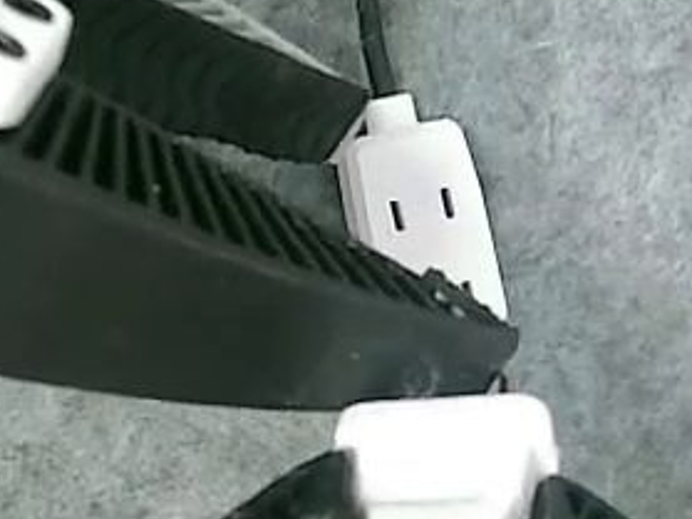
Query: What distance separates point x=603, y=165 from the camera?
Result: 27.2cm
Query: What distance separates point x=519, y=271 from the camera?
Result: 27.3cm
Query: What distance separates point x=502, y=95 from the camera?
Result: 26.8cm
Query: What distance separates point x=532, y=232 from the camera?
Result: 27.2cm
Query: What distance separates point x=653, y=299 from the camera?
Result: 27.8cm
